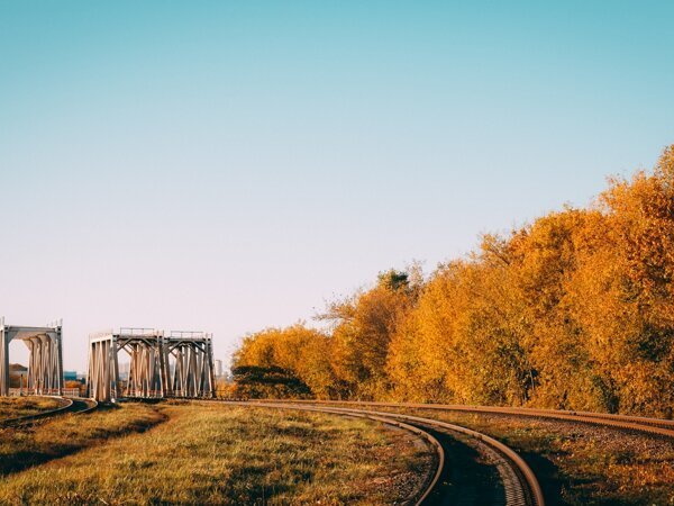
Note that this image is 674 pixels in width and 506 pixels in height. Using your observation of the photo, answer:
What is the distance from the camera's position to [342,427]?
26.6 meters

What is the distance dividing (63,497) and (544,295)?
91.8 ft

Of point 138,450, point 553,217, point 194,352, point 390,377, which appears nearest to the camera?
point 138,450

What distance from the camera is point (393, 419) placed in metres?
28.7

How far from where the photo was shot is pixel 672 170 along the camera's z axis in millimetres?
35253

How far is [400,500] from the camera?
12.2 m

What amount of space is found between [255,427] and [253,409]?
12142 mm

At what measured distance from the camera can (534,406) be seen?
3521 centimetres

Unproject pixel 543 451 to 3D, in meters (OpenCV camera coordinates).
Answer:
(5.42, 5.22, 17.34)

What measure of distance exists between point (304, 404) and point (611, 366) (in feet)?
77.4

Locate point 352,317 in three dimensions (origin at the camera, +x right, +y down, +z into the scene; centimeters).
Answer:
(141, 599, 6118)

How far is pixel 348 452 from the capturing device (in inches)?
765

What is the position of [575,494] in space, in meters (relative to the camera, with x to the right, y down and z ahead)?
(4.32, 4.36, 11.92)

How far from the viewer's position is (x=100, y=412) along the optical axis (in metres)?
40.4

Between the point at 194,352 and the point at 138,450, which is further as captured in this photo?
the point at 194,352

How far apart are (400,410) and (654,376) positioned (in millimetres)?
13492

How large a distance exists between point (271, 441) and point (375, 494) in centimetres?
959

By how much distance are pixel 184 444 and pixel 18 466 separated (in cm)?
497

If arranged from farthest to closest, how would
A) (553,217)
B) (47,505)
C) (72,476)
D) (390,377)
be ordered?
(390,377), (553,217), (72,476), (47,505)

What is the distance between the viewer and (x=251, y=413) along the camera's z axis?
3478cm

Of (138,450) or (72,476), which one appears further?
(138,450)

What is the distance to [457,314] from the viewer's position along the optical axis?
41418 mm
